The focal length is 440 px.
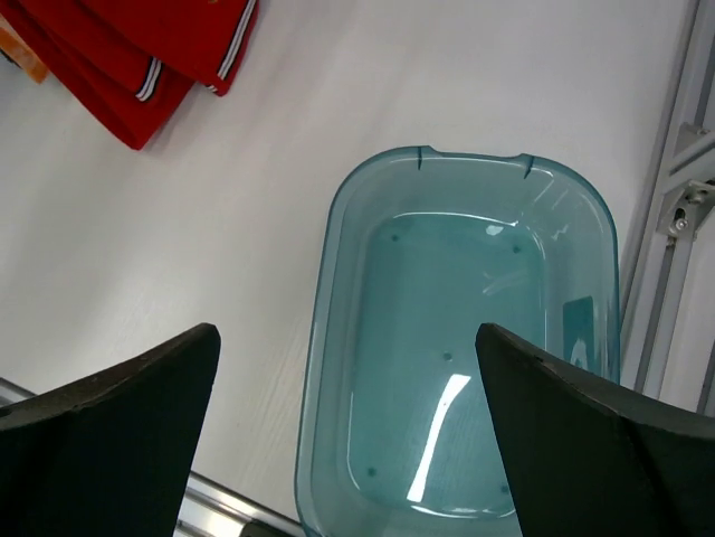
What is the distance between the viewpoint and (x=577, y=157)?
48.1 centimetres

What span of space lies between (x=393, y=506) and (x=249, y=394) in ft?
0.58

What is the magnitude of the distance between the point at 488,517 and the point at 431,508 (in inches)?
2.12

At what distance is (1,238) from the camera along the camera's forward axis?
49.5cm

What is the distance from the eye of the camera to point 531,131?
1.605 feet

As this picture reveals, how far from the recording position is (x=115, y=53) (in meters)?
0.40

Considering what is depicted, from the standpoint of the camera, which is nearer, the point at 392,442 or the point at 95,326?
the point at 392,442

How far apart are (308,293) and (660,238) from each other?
1.160 feet

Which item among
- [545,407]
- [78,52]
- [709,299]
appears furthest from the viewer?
[709,299]

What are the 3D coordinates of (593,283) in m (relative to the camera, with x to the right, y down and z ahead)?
(0.209, 0.010, 0.384)

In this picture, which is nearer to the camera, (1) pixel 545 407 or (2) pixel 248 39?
(1) pixel 545 407

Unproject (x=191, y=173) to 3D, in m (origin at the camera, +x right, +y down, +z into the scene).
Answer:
(-0.189, -0.112, 0.498)

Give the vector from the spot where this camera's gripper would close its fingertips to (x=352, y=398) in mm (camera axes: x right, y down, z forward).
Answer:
(-1, 105, 285)

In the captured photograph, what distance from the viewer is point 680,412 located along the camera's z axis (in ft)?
0.25

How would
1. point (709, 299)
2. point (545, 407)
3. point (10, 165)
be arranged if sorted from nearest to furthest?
point (545, 407)
point (709, 299)
point (10, 165)

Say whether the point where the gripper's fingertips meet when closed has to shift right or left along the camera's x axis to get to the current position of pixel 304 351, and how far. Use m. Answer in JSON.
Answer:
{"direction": "left", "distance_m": 0.051}

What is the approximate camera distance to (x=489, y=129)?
0.49 m

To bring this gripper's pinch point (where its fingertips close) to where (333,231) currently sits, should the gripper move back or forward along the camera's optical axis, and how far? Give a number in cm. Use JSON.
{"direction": "forward", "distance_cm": 24.1}

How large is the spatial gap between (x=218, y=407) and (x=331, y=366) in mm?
141

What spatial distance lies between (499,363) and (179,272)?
420mm

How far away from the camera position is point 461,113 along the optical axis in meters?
0.50

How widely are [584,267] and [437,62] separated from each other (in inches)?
11.48

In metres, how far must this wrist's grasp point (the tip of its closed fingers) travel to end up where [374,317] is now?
0.30

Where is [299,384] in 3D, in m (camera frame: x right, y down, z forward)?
(-0.058, 0.114, 0.446)

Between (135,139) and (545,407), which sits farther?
(135,139)

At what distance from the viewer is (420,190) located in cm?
44.0

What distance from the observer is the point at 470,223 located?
46.6cm
